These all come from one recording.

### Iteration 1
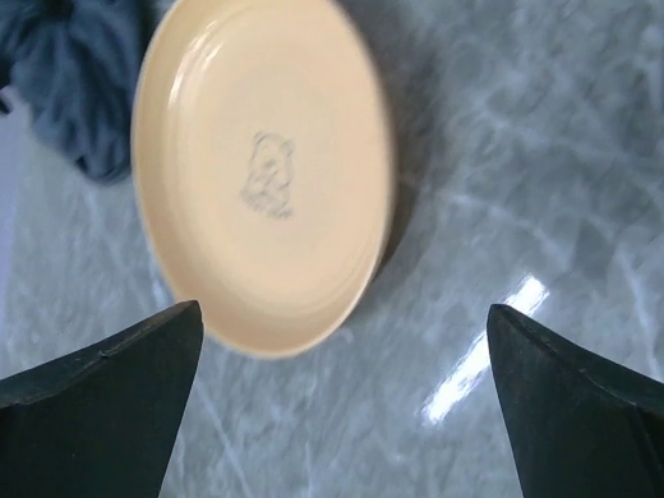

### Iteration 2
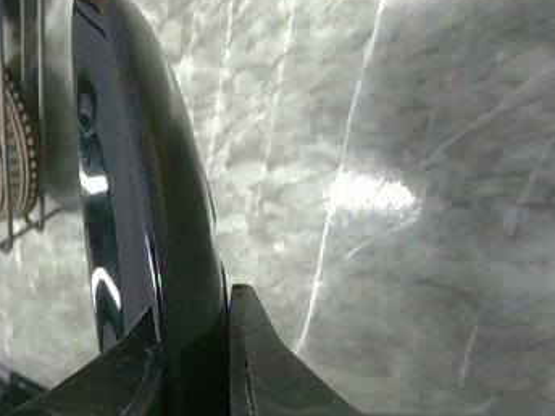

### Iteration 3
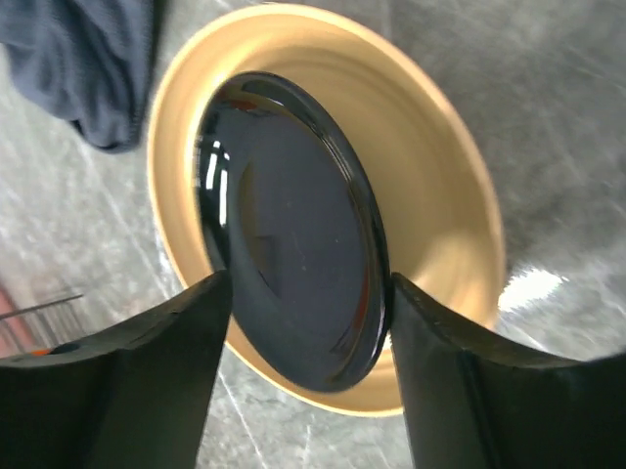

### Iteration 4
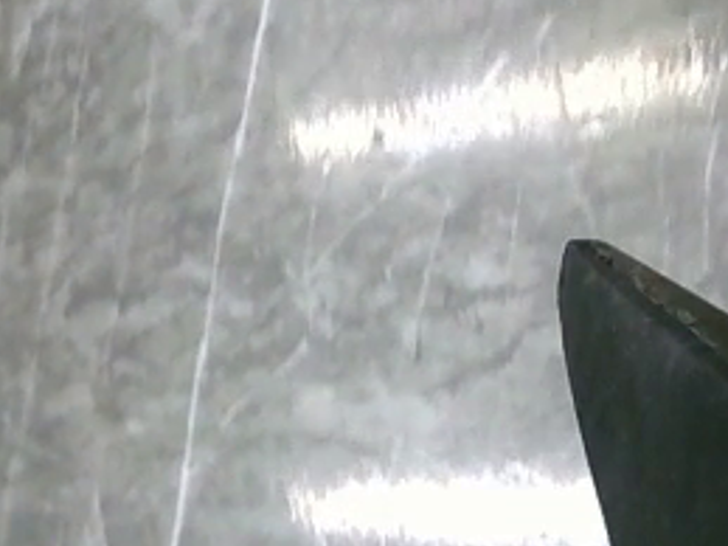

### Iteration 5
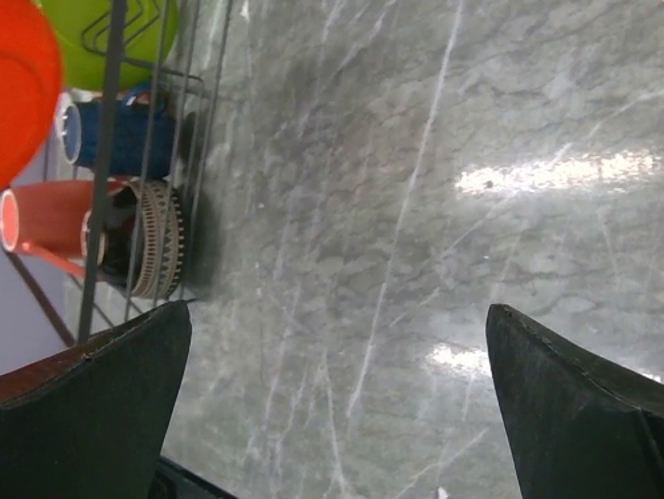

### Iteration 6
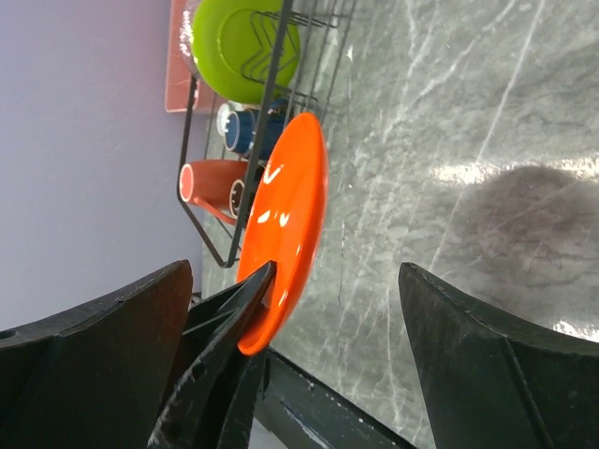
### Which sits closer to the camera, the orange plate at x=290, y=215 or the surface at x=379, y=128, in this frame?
The orange plate at x=290, y=215

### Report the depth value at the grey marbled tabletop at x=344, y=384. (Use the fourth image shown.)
Approximately 33.5cm

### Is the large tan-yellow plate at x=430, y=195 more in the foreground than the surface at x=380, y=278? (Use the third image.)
No

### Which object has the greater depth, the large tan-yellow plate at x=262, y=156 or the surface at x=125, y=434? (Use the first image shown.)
The large tan-yellow plate at x=262, y=156

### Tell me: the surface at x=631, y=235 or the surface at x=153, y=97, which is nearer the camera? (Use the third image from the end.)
The surface at x=631, y=235

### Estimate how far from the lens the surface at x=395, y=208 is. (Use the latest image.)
Approximately 37.9cm

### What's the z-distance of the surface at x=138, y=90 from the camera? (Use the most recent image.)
Approximately 81.5cm

